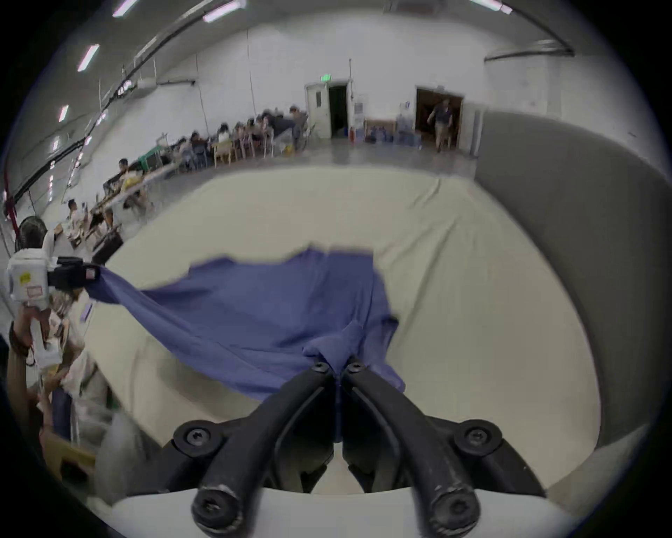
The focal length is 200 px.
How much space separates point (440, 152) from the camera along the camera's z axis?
353.1 cm

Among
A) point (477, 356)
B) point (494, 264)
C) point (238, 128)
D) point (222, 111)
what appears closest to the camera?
point (477, 356)

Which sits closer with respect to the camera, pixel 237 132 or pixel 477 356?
pixel 477 356

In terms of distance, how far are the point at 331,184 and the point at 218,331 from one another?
682 millimetres

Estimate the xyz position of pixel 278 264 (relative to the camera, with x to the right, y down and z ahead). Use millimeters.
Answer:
(-130, -11, 439)

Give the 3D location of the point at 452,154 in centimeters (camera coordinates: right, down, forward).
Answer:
(262.6, -256.6, 349.0)

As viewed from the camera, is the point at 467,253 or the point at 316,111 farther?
the point at 316,111

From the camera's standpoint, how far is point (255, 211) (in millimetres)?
655

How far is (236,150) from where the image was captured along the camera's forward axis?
4414mm

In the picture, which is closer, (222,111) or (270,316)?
(270,316)

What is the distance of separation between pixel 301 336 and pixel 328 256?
0.197 m

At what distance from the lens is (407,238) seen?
479 mm

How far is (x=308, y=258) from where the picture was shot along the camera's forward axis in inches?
17.45

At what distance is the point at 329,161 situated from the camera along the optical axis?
2.945 metres

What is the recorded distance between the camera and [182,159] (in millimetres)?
4496

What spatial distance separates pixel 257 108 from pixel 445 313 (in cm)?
802.4

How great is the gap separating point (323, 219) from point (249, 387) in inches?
18.48

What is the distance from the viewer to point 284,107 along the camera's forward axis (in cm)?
510.3

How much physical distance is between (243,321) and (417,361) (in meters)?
0.309

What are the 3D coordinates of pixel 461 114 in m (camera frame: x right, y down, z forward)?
(3.992, -4.919, 4.189)

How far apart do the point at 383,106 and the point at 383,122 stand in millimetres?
761

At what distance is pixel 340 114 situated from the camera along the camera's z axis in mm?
5319

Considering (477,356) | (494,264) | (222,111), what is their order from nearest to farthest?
(477,356) → (494,264) → (222,111)
